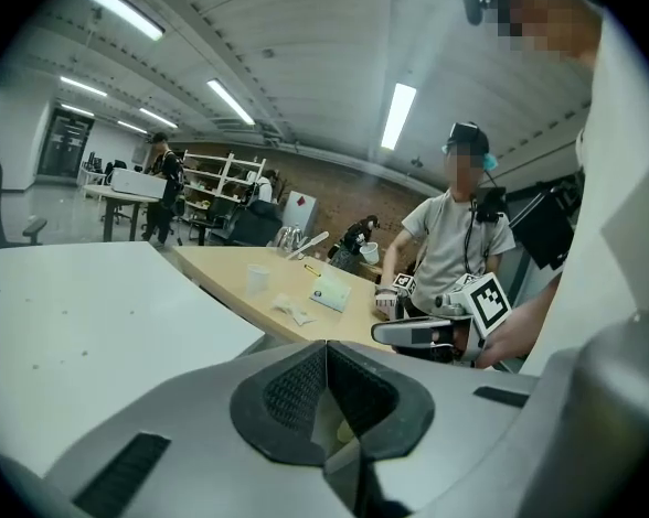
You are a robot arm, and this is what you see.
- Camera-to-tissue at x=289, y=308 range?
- 0.443 m.
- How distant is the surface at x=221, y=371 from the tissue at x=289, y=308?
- 0.394 m.
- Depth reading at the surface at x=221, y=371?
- 0.061 m.
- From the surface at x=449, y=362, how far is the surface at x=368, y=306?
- 0.526 m.
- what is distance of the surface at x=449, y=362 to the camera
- 0.170 m.
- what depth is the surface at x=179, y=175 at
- 1.681 m.
